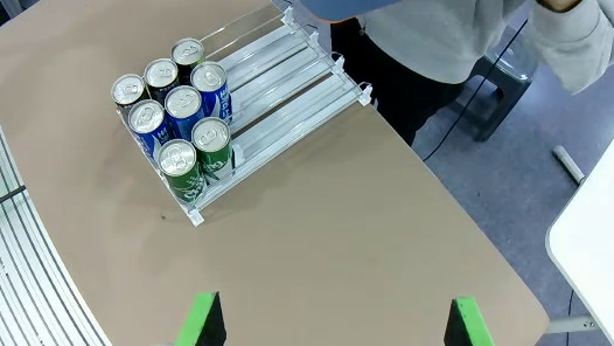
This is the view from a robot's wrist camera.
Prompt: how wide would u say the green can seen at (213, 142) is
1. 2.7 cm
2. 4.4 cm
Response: 2

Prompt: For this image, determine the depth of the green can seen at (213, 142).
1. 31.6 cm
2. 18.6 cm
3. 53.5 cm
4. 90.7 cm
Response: 3

